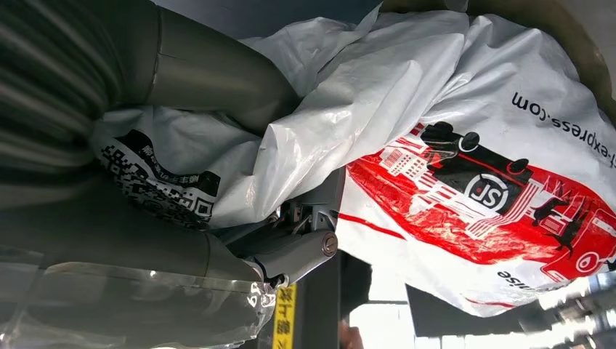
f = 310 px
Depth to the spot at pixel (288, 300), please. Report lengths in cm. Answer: Approximately 32.6 cm.
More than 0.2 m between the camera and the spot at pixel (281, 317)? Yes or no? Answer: Yes.
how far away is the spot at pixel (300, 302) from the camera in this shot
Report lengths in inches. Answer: Approximately 13.1 in.
